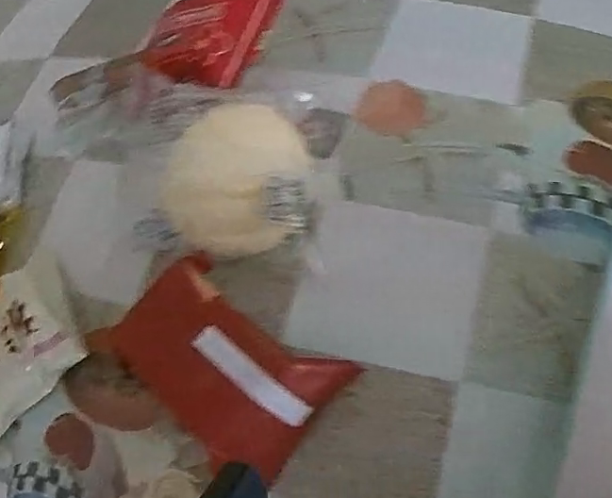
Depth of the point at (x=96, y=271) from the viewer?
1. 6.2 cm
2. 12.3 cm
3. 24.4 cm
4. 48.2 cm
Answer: 3
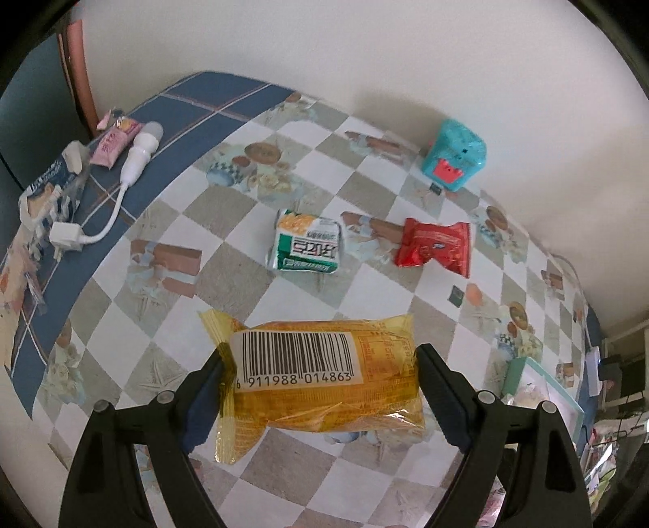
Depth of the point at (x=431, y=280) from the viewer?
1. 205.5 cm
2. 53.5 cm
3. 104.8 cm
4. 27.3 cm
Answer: 4
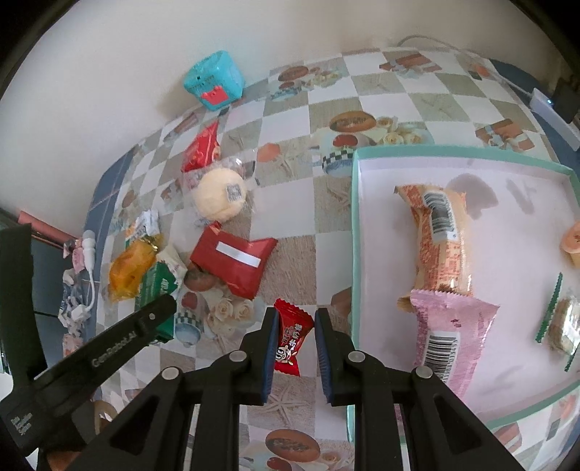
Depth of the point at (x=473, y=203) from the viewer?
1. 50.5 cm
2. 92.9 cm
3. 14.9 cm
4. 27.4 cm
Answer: 3
